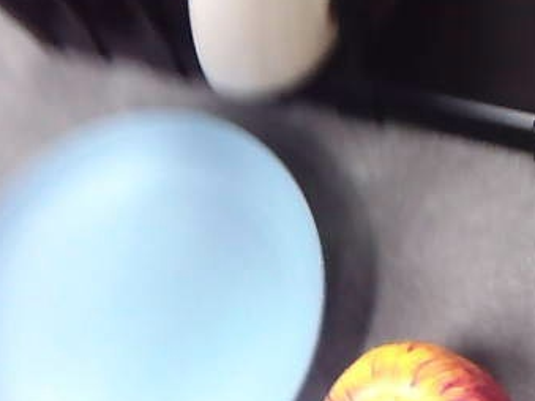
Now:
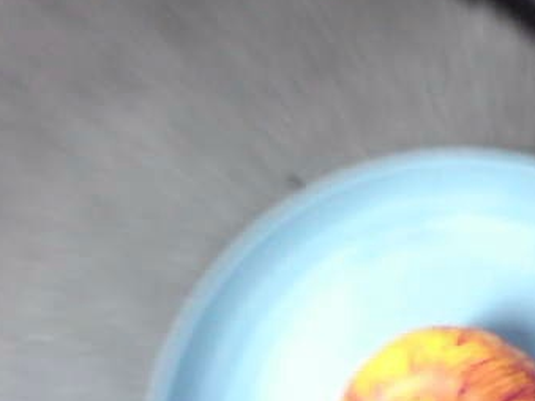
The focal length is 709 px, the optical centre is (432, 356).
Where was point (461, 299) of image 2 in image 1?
[125, 230]
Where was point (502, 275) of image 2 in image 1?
[145, 206]
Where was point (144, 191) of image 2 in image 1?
out of view
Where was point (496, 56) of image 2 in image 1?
[116, 86]
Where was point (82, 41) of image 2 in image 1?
out of view
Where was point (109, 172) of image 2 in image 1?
out of view
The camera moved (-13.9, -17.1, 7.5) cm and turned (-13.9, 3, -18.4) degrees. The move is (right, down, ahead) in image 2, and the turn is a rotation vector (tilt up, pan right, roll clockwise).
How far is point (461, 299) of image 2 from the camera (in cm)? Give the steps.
In image 1: (125, 230)
Lens distortion: small
With the camera's turn undone = (125, 230) rotated by (13.9, -3, 18.4) degrees = (140, -74)
Parallax in y = -74 - 299 = -373 px
Pixels from centre = -74 - 356 = -430 px
Depth = (focal length · move down - pixels from centre · move ahead) / parallax = (709 · (-17.1) - (-430) · 7.5) / (-373) = (-12123.9 - (-3225)) / (-373) = -8898.9 / (-373) = 23.9 cm
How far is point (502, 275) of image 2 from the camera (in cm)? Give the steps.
In image 1: (145, 206)
Lens distortion: small
With the camera's turn undone = (145, 206) rotated by (13.9, -3, 18.4) degrees = (169, -95)
Parallax in y = -95 - 275 = -370 px
Pixels from centre = -95 - 356 = -451 px
Depth = (focal length · move down - pixels from centre · move ahead) / parallax = (709 · (-17.1) - (-451) · 7.5) / (-370) = (-12123.9 - (-3382.5)) / (-370) = -8741.4 / (-370) = 23.6 cm
